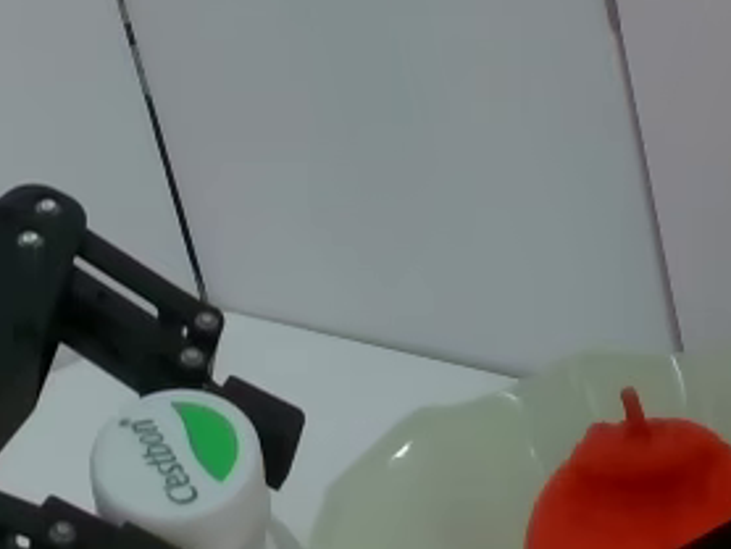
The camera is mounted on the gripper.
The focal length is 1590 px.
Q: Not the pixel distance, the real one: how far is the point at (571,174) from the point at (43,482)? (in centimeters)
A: 29.7 cm
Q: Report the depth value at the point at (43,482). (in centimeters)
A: 76.8 cm
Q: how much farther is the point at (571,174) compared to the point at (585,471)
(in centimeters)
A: 18.6 cm
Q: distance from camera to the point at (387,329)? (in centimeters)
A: 83.5 cm
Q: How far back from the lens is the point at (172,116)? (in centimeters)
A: 93.7 cm
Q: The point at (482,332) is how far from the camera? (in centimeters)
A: 76.7 cm
